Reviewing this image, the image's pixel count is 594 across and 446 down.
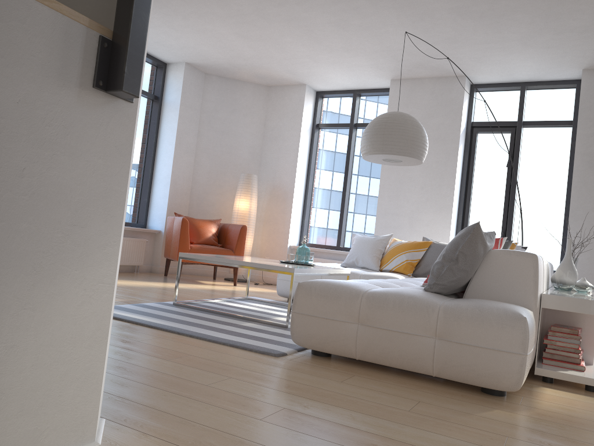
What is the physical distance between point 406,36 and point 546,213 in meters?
2.82

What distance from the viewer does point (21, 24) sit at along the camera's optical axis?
0.99 metres

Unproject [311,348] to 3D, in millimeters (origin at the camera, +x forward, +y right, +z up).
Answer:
(2884, 83, -701)

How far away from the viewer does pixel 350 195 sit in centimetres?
766

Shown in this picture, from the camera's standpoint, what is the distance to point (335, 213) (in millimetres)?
7747

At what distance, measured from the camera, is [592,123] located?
5.85 metres

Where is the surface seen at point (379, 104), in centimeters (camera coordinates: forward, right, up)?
(758, 121, 175)

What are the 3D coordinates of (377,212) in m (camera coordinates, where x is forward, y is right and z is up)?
(6.95, 1.09, 0.15)

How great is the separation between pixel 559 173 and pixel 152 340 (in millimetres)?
5526

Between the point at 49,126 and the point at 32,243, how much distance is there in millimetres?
241

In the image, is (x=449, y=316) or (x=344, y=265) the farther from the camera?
(x=344, y=265)

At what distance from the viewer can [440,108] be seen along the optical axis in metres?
6.68

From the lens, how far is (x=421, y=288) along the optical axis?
3.23 m

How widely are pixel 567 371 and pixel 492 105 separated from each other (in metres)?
4.71

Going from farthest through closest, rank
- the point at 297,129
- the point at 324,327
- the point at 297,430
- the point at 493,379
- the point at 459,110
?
the point at 297,129 → the point at 459,110 → the point at 324,327 → the point at 493,379 → the point at 297,430

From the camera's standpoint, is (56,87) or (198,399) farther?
(198,399)

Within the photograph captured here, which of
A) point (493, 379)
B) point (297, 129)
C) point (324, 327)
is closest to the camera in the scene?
point (493, 379)

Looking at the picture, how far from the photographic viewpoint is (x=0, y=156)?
97 centimetres

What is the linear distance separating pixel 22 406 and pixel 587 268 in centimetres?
604

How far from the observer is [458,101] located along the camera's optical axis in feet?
21.6

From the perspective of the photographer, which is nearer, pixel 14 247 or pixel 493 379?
pixel 14 247

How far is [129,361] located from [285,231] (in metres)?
5.29

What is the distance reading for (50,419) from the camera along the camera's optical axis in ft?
3.64
